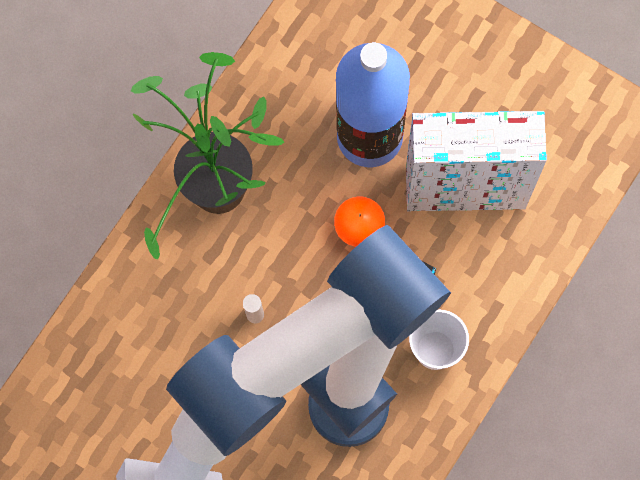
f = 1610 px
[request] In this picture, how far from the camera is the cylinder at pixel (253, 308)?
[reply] Approx. 2.00 m.
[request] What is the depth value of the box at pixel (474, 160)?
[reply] Approx. 1.88 m.
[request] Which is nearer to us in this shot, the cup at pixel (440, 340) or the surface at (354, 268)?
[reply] The surface at (354, 268).
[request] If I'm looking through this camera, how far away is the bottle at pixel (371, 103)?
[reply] Approx. 1.88 m.
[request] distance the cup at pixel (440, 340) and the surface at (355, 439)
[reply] Approx. 0.17 m.
